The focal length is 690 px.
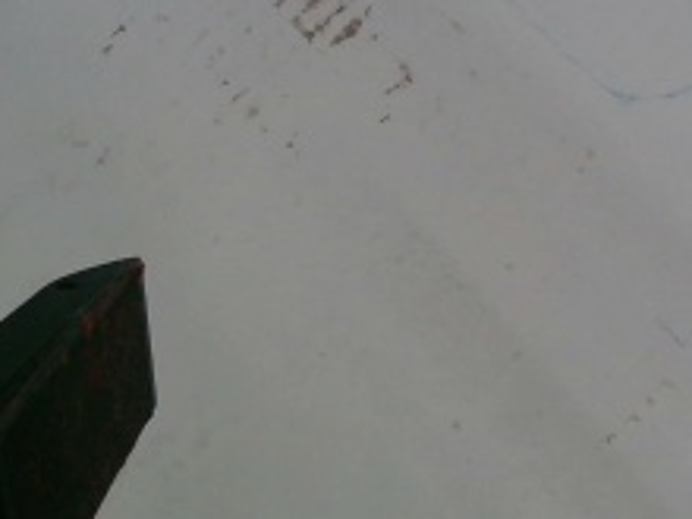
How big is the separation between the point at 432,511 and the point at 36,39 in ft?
0.84

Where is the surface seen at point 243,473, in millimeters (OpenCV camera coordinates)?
(-37, 79, 255)

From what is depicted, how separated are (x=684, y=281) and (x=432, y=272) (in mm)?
93

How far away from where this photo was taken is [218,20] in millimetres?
294

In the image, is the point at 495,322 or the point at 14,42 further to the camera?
the point at 14,42

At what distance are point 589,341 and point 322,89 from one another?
0.476 feet

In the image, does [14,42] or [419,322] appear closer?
[419,322]

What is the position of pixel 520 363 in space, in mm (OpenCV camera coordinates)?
(65, 38, 250)

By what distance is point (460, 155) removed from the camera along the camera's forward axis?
0.27 meters

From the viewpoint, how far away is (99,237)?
279 millimetres

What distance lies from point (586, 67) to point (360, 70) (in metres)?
0.09

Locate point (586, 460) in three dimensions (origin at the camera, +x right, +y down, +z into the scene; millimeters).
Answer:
(85, 71, 239)

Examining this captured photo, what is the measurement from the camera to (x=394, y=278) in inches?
10.35

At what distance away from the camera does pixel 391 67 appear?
28.1 centimetres

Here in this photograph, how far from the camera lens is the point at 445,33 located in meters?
0.28

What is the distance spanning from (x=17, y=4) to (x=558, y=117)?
9.48 inches

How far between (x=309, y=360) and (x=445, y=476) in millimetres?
65

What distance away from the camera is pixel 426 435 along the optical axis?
24.9cm

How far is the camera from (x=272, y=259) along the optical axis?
270mm

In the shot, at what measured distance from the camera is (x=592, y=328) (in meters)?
0.25
